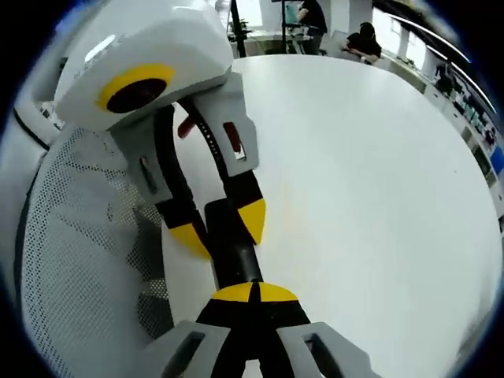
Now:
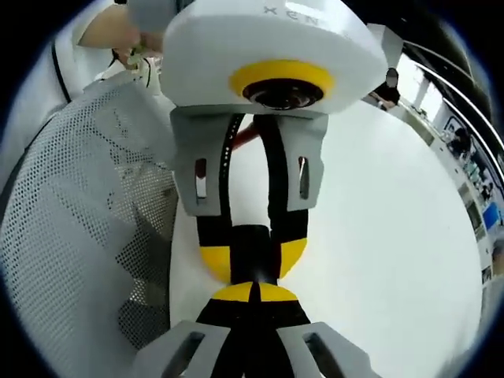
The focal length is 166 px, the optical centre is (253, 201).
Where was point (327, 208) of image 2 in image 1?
[305, 168]
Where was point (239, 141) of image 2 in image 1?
[185, 128]
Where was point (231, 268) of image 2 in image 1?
[207, 244]
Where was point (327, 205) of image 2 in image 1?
[304, 165]
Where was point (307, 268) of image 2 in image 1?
[288, 234]
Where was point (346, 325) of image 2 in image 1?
[345, 292]
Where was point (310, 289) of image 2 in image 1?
[295, 255]
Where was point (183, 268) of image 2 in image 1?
[173, 254]
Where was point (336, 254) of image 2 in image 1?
[321, 214]
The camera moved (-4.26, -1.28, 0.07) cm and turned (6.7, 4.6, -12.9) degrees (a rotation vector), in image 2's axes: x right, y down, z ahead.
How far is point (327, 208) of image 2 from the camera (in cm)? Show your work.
Same point in image 1: (305, 168)
Lens distortion: too large to triangulate
Depth by eye ≈ 19.4 cm
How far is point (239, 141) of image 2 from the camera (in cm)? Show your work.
Same point in image 1: (185, 128)
Lens distortion: too large to triangulate
Depth by eye ≈ 13.2 cm
